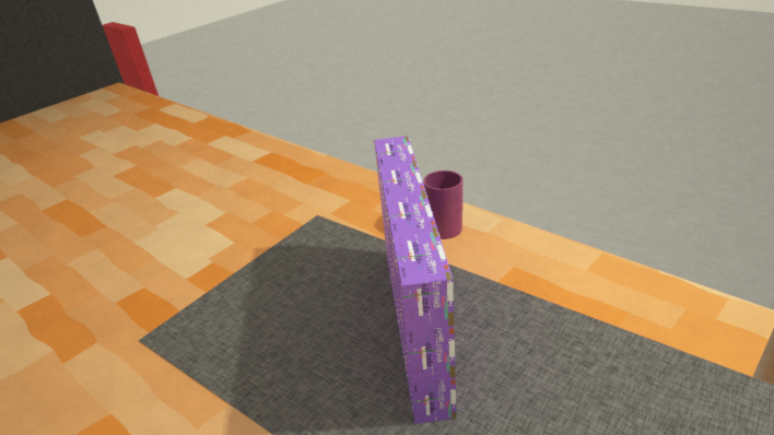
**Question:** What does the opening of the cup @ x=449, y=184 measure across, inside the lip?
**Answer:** 0.046 meters

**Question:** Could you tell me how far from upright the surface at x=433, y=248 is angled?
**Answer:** 90 degrees

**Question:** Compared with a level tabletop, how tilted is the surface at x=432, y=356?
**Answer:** 90 degrees

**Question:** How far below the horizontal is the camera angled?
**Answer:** 33 degrees

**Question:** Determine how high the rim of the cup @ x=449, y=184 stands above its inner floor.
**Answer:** 0.070 meters

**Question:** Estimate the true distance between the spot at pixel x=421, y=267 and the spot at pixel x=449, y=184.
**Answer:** 0.340 meters

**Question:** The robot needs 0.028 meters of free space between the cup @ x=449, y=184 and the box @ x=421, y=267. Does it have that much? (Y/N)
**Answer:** Y

